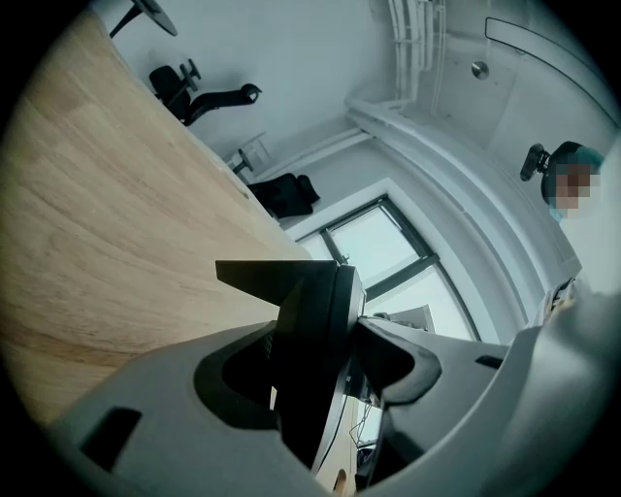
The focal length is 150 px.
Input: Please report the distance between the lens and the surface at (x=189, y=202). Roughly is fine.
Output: 0.17 m.
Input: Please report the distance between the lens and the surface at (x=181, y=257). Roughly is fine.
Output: 0.13 m.
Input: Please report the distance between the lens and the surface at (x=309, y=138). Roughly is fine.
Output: 1.79 m.
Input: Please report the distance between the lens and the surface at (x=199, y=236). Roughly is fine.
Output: 0.17 m.
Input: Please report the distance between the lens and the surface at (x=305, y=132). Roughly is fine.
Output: 1.70 m.
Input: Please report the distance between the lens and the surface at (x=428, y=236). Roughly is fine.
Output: 1.29 m.
